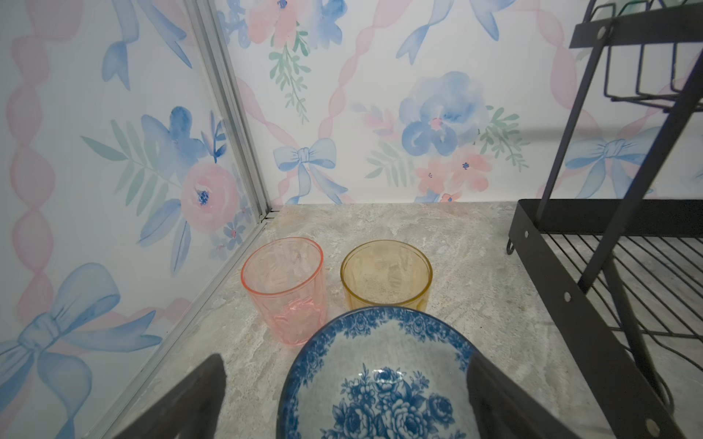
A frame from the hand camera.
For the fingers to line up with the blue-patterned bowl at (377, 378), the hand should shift 2cm to the right.
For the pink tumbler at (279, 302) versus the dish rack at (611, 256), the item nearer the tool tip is the pink tumbler.
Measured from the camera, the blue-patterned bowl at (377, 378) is 17cm away.
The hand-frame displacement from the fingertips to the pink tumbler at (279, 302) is 6cm to the left, 7cm down and 11cm forward.
